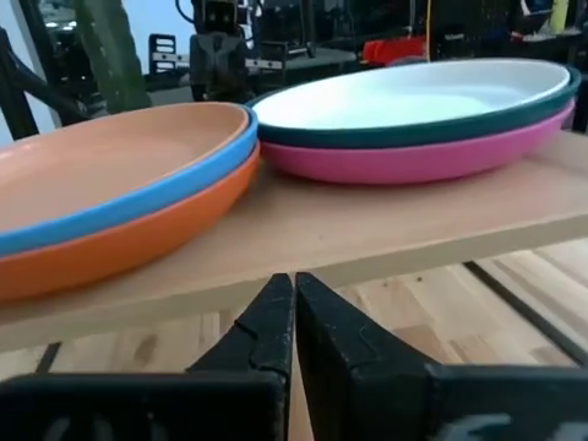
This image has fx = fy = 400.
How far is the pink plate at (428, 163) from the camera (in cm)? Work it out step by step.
Physical span ~ 13.4 cm
Edge pixels: (282, 170), (551, 135)
Span in pixels = sqrt((551 - 282)**2 + (170 - 135)**2) = 271 px
Distance from the camera = focal length * physical span / span in pixels = 400 * 13.4 / 271 = 19.8 cm
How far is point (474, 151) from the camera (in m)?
0.180
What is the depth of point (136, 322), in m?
0.151
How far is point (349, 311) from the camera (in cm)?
8.1
